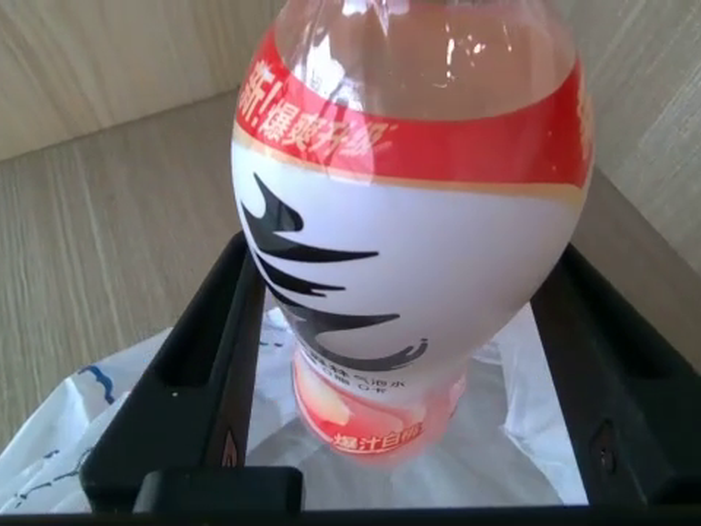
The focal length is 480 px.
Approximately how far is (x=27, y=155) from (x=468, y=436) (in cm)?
38.2

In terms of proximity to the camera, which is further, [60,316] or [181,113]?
[181,113]

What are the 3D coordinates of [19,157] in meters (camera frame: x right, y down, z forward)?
(-0.257, -0.082, 0.372)

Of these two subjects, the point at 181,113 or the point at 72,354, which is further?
the point at 181,113

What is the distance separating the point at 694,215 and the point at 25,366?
43.5 centimetres

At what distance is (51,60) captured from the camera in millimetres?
339

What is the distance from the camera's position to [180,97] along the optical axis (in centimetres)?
40.3

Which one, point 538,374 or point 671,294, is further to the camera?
point 671,294

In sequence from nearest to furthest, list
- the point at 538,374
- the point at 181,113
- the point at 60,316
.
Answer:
1. the point at 538,374
2. the point at 60,316
3. the point at 181,113

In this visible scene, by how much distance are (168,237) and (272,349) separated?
14.2 cm

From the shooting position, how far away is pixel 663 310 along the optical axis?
349 millimetres

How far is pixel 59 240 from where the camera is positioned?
0.336 metres

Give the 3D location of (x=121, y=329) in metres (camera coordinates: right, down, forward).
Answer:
(-0.145, 0.042, 0.306)

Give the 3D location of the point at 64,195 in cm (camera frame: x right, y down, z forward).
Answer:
(-21.2, -5.1, 35.7)

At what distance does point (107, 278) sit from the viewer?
0.323 m

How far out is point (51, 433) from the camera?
0.208m

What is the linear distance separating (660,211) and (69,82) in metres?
0.437

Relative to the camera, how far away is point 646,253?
0.355 metres

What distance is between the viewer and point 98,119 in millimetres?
384

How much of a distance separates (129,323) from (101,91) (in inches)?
7.42

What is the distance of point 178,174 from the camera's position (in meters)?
0.372

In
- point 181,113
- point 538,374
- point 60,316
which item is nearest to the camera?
point 538,374

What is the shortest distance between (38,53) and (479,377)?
365mm
